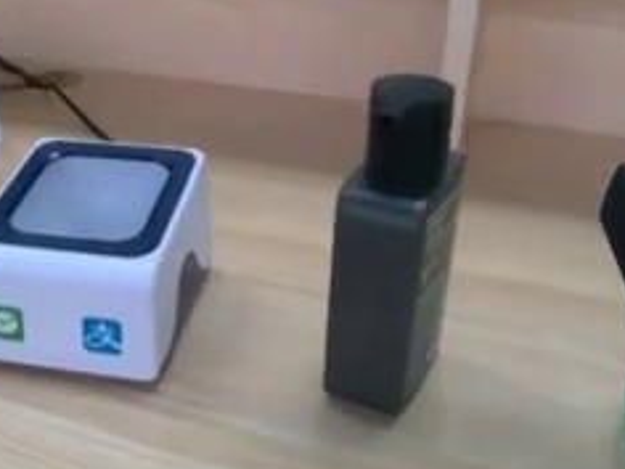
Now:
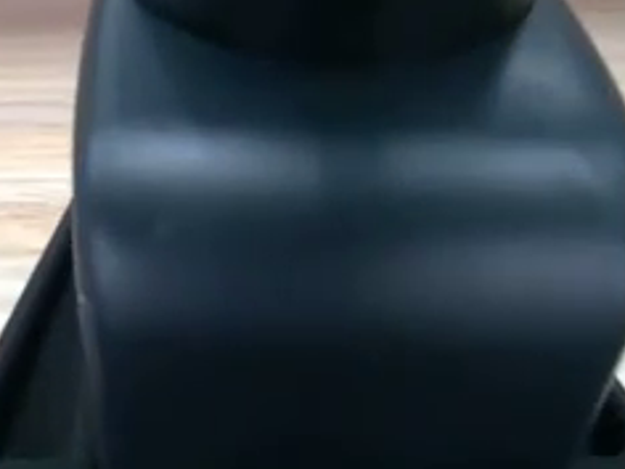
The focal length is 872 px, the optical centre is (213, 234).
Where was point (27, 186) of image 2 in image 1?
[274, 228]
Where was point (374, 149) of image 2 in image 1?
[416, 190]
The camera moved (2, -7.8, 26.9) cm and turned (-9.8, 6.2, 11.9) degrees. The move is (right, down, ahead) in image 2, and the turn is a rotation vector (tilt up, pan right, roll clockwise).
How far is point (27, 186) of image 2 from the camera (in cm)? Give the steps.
Match in image 1: (274, 228)
Lens distortion: small
Corrected for the turn = (274, 228) rotated by (9.8, -6.2, -11.9) degrees = (162, 75)
Parallax in x = 162 - 27 = 135 px
Pixels from centre = 162 - 213 = -51 px
Depth = (focal length · move right - pixels from centre · move ahead) / parallax = (872 · 2 - (-51) · 26.9) / 135 = (1744 - (-1371.9)) / 135 = 3115.9 / 135 = 23.1 cm
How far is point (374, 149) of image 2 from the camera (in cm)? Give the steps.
Match in image 1: (416, 190)
Lens distortion: small
Corrected for the turn = (416, 190) rotated by (9.8, -6.2, -11.9) degrees = (294, 9)
Parallax in y = 9 - 149 = -140 px
Pixels from centre = 9 - 234 = -225 px
Depth = (focal length · move down - pixels from centre · move ahead) / parallax = (872 · (-7.8) - (-225) · 26.9) / (-140) = (-6801.6 - (-6052.5)) / (-140) = -749.1 / (-140) = 5.4 cm
